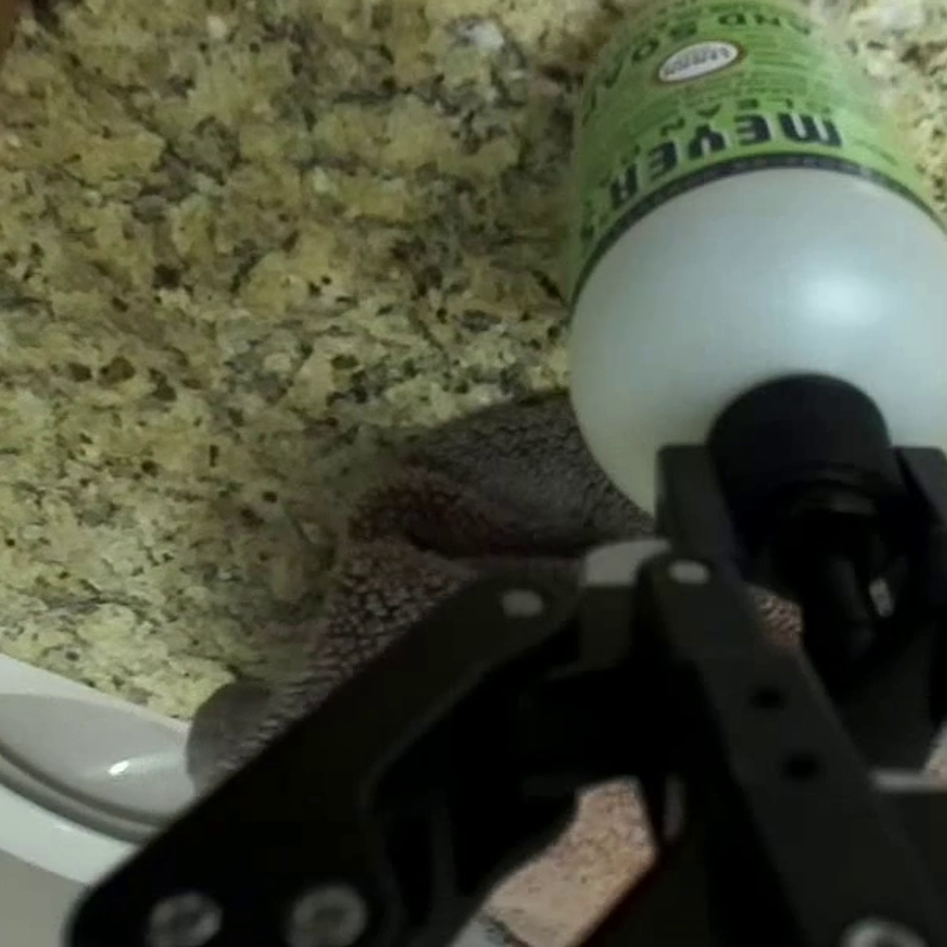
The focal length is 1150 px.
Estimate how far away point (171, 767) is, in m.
1.164
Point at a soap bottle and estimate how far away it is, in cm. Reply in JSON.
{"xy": [767, 267], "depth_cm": 16.7}
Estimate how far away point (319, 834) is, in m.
0.088
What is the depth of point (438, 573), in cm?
24.7
